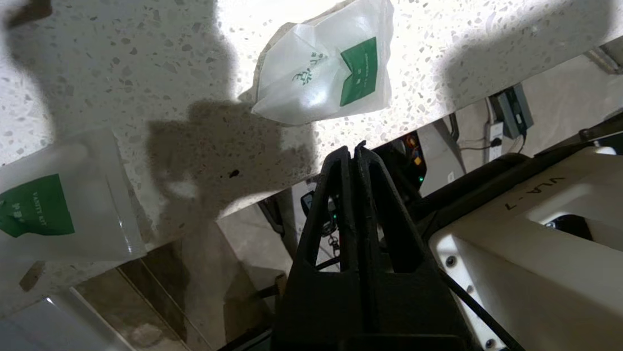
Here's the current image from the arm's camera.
Farther one, point <586, 97> or point <174, 56>? Answer in JSON.
Answer: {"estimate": "point <586, 97>"}
Which is the more distant of point <31, 92> and point <534, 196>? Answer in JSON.
Answer: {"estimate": "point <534, 196>"}
How distant is point <31, 92> from point <617, 70> (cm)? Round it. Answer in JSON.
Answer: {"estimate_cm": 180}
